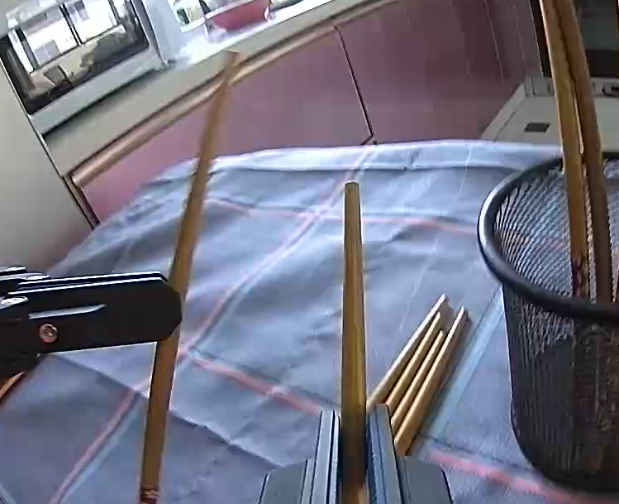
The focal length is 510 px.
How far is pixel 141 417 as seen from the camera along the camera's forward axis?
265 mm

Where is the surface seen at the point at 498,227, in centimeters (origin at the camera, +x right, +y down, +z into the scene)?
(6.0, -0.9, 15.3)

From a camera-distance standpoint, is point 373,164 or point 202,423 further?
point 373,164

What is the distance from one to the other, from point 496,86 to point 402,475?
2094mm

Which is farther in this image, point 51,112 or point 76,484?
point 51,112

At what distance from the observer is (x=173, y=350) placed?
142 millimetres

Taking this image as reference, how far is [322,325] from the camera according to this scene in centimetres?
27.9

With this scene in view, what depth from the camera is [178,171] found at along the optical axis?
572 mm

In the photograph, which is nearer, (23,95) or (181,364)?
(181,364)

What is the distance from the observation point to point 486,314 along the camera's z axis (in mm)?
244

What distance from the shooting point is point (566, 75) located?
157 millimetres

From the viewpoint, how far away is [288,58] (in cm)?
98.2

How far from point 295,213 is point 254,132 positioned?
575 mm

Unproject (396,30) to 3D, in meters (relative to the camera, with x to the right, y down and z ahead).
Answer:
(0.227, -0.613, 1.289)

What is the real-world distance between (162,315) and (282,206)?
28.3cm

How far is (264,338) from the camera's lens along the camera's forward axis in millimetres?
288

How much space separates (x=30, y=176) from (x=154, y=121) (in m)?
0.267
